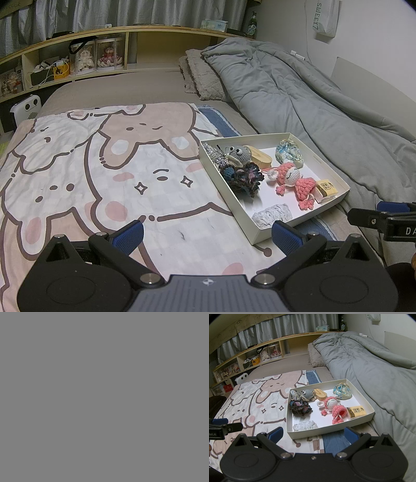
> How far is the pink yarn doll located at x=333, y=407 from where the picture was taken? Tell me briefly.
36.6 cm.
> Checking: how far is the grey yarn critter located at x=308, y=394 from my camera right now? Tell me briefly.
I'd estimate 43.4 cm.
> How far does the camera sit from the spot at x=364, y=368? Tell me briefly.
It's roughly 42.6 cm from the lens.
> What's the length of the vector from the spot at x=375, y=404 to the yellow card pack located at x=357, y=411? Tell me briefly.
Approximately 7.7 cm.
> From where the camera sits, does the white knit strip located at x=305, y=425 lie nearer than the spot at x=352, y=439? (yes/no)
no
